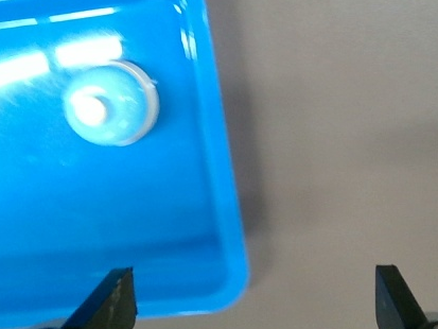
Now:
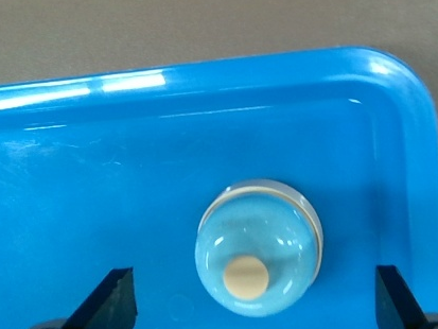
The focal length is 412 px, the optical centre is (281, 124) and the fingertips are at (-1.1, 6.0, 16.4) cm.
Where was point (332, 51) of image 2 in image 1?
out of view
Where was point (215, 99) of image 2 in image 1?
[67, 0]
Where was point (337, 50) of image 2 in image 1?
out of view
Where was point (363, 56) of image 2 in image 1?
out of view
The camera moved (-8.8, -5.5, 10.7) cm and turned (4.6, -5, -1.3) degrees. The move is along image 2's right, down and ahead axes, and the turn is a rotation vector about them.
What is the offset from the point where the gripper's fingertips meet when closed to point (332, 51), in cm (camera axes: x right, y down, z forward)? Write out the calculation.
Same point in image 1: out of view, so can't triangulate
Depth by eye ≈ 17.1 cm
Right of the camera = (x - centre x) · depth / focal length = (332 - 281) · 17.1 / 412 = 2.1 cm
Down from the camera = (y - centre y) · depth / focal length = (51 - 124) · 17.1 / 412 = -3.0 cm
From the fingertips = (right, down, depth) - fingertips = (2.1, -3.0, 17.1) - (-1.1, 6.0, 16.4) = (3.2, -9.0, 0.7) cm
If I closed now, would that point be between the fingertips? no
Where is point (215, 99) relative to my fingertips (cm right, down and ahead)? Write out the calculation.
Same point in image 1: (67, 0)
Lens distortion: small
Corrected for the turn = (67, 0) rotated by (-4.6, 5, 1.3) degrees = (117, 35)
Parallax in x = 117 - 215 = -98 px
Pixels from centre = 117 - 281 = -164 px
Depth = (focal length · move right - pixels from centre · move ahead) / parallax = (412 · (-8.8) - (-164) · 10.7) / (-98) = (-3625.6 - (-1754.8)) / (-98) = -1870.8 / (-98) = 19.1 cm
Right of the camera = (x - centre x) · depth / focal length = (215 - 281) · 19.1 / 412 = -3.1 cm
Down from the camera = (y - centre y) · depth / focal length = (99 - 124) · 19.1 / 412 = -1.2 cm
From the fingertips = (right, down, depth) - fingertips = (-3.1, -1.2, 19.1) - (-1.1, 6.0, 16.4) = (-2.0, -7.2, 2.7) cm
If I closed now, would that point be between the fingertips? no
